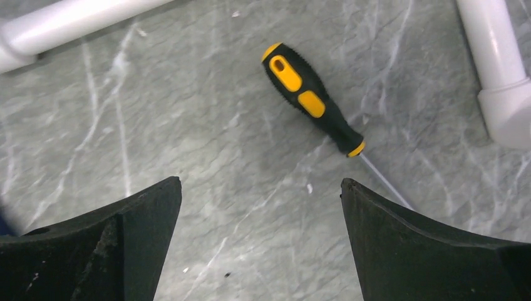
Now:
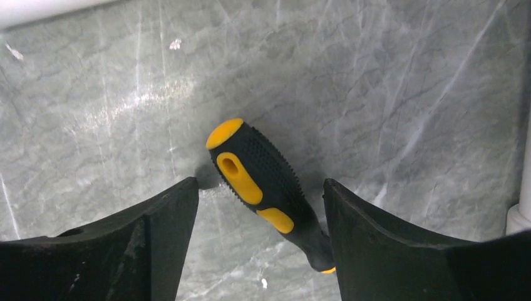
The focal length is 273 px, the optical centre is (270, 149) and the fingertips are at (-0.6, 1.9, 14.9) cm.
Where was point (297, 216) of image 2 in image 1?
[326, 101]
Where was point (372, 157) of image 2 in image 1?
[369, 69]
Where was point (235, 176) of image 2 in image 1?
[281, 71]
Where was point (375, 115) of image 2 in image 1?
[364, 39]
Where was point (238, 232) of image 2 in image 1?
[285, 142]
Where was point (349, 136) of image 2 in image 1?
[350, 56]
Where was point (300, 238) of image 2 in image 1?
[331, 121]
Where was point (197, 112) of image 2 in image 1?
[251, 54]
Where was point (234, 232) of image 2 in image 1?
[282, 142]
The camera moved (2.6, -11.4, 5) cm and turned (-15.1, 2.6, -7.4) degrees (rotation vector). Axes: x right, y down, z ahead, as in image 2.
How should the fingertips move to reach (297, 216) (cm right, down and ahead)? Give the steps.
In image 1: (326, 101)
Lens distortion: small
With the camera's turn undone = (326, 101) rotated by (15.1, -2.6, 7.4) degrees = (328, 30)
Disparity in y = 30 − 216 = -186 px
Pixels from centre = 30 − 149 = -119 px
Depth = (focal length × move down − pixels from centre × move ahead) / disparity = (273 × (-11.4) − (-119) × 5) / (-186) = (-3112.2 − (-595)) / (-186) = -2517.2 / (-186) = 13.5 cm
Right of the camera = (x − centre x) × depth / focal length = (297 − 270) × 13.5 / 273 = 1.3 cm
Down from the camera = (y − centre y) × depth / focal length = (216 − 149) × 13.5 / 273 = 3.3 cm
From the fingertips = (right, down, depth) − fingertips = (1.3, 3.3, 13.5) − (-0.6, 1.9, 14.9) = (1.9, 1.4, -1.4) cm
If I closed now, would that point be between the fingertips? yes
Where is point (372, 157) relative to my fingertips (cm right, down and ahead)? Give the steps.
In image 1: (369, 69)
Lens distortion: small
With the camera's turn undone = (369, 69) rotated by (15.1, -2.6, 7.4) degrees = (381, 0)
Disparity in y = 0 − 157 = -157 px
Pixels from centre = 0 − 149 = -149 px
Depth = (focal length × move down − pixels from centre × move ahead) / disparity = (273 × (-11.4) − (-149) × 5) / (-157) = (-3112.2 − (-745)) / (-157) = -2367.2 / (-157) = 15.1 cm
Right of the camera = (x − centre x) × depth / focal length = (372 − 270) × 15.1 / 273 = 5.6 cm
Down from the camera = (y − centre y) × depth / focal length = (157 − 149) × 15.1 / 273 = 0.4 cm
From the fingertips = (right, down, depth) − fingertips = (5.6, 0.4, 15.1) − (-0.6, 1.9, 14.9) = (6.2, -1.5, 0.2) cm
If I closed now, would that point be between the fingertips? no
